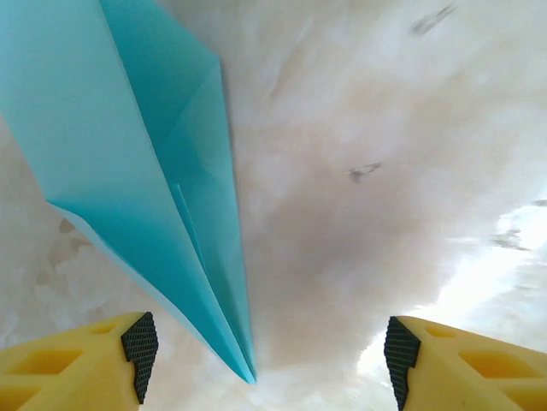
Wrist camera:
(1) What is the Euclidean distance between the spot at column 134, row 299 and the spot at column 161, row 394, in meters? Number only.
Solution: 0.052
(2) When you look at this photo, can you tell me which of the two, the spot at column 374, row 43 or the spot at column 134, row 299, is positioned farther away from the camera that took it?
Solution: spot at column 134, row 299
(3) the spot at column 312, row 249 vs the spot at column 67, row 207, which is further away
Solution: spot at column 67, row 207
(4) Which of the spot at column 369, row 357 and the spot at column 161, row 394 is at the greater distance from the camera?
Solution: spot at column 161, row 394
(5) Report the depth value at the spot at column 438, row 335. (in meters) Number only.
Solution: 0.078
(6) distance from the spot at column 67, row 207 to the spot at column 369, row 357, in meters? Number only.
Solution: 0.153
